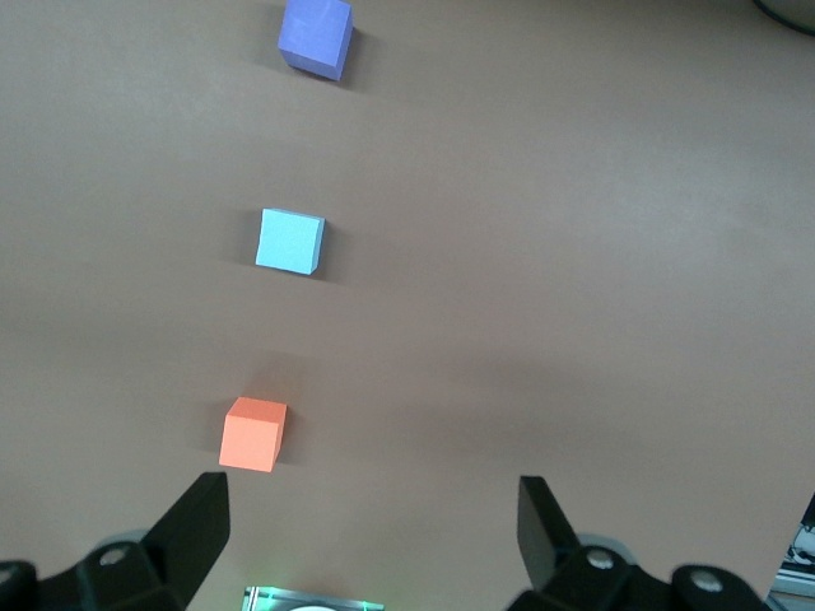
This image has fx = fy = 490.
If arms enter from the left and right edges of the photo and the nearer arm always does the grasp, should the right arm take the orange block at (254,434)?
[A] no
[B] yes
A

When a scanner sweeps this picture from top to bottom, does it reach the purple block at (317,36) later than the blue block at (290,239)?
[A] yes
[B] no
B

